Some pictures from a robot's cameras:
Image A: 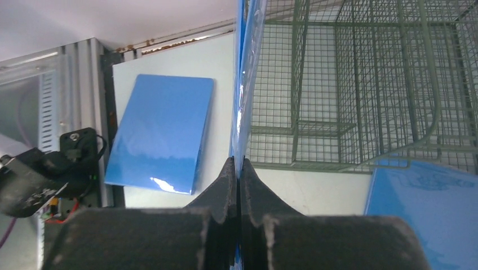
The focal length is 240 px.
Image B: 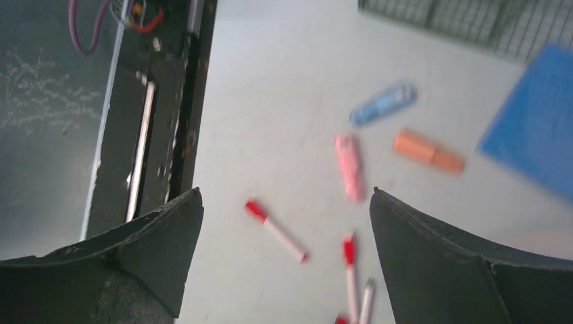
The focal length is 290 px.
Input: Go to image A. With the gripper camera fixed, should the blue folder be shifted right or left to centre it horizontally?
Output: Right
